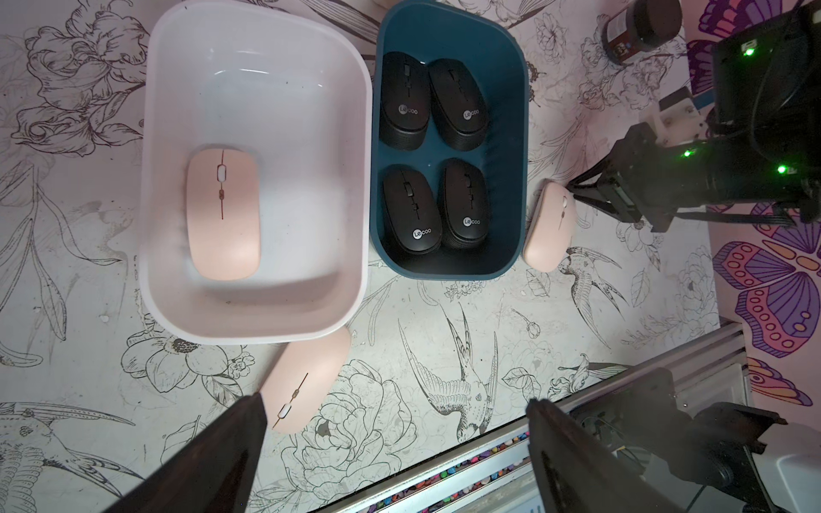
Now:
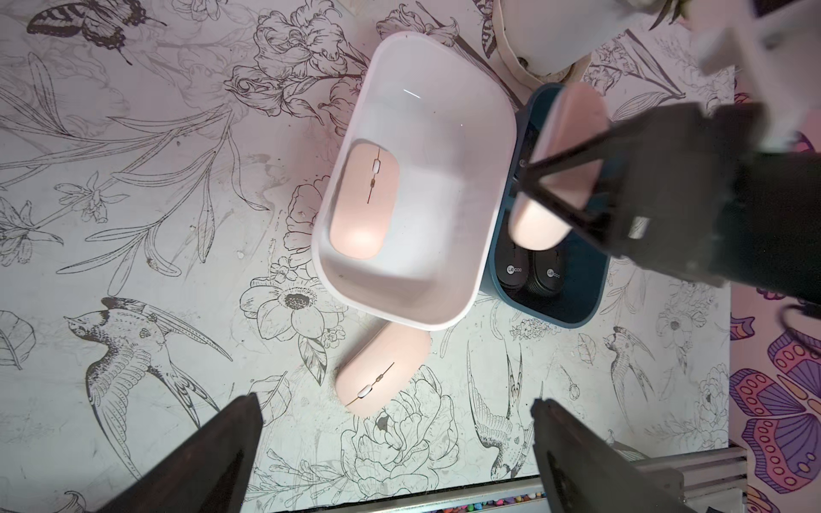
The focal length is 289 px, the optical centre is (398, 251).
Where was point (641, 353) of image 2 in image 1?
[604, 266]
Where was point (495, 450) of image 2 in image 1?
[457, 414]
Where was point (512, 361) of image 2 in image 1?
[455, 323]
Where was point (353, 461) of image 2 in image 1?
[302, 474]
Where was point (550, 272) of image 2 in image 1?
[467, 221]
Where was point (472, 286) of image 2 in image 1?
[360, 270]
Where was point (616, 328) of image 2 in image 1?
[569, 250]
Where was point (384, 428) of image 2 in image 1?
[326, 434]
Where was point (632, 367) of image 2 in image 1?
[596, 284]
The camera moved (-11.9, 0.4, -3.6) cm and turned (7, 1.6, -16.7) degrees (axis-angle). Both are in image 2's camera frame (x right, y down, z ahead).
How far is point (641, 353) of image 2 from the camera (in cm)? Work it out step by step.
Match in image 1: (604, 266)
Lens distortion: small
Without the rotation = (604, 266) rotated by (-7, -1.6, 16.7) degrees = (579, 359)
Parallax in x = 579 - 641 = -62 px
Pixels from centre = 579 - 398 = 181 px
Depth = (focal length * move right - pixels from centre * move ahead) / parallax = (289 * (-11.9) - 181 * (-3.6)) / (-62) = (-3439.1 - (-651.6)) / (-62) = -2787.5 / (-62) = 45.0 cm
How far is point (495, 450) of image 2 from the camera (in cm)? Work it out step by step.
Match in image 1: (457, 414)
Lens distortion: small, but non-square pixels can throw off triangulation
Estimated depth: about 35.3 cm
